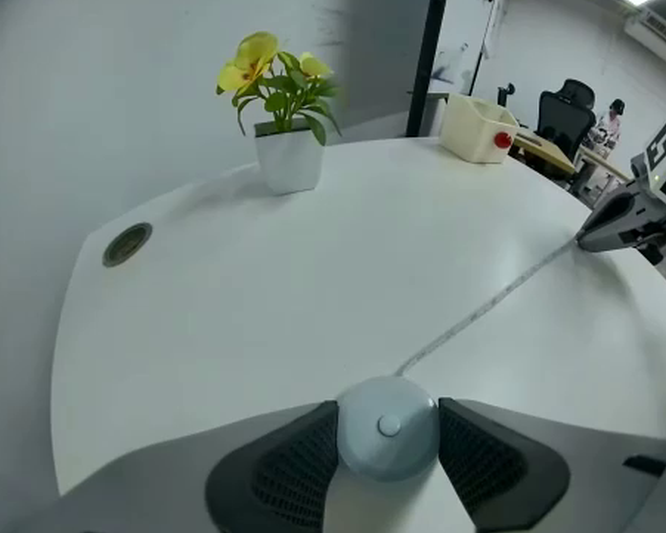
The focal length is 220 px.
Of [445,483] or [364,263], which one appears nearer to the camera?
[445,483]

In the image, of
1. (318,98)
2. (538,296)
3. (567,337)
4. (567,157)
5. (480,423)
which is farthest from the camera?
(567,157)

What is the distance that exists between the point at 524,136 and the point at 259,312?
5.030 ft

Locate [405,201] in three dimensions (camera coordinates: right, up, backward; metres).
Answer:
(0.080, 0.076, -0.241)

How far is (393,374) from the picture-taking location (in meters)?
0.115

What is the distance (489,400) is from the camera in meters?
0.095

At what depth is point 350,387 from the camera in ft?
0.370

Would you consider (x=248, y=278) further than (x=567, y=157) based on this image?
No

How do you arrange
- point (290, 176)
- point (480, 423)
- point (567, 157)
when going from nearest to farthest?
point (480, 423) → point (290, 176) → point (567, 157)

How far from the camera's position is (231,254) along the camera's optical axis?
0.632 ft

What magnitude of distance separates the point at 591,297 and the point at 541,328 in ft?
0.347

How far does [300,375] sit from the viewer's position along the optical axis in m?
0.120

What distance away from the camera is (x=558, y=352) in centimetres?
10.5

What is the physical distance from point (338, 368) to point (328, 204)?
170 millimetres

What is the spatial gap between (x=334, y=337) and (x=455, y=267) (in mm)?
117

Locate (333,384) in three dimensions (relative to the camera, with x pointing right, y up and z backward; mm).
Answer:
(-2, -66, -115)

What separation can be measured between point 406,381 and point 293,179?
0.735 feet

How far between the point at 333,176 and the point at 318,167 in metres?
0.047

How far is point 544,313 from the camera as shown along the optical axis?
13.0 centimetres

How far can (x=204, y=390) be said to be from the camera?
117 mm

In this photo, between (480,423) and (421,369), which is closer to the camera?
(480,423)

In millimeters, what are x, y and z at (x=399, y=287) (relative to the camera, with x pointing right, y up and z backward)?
(49, -15, -159)

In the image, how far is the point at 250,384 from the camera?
0.118 metres
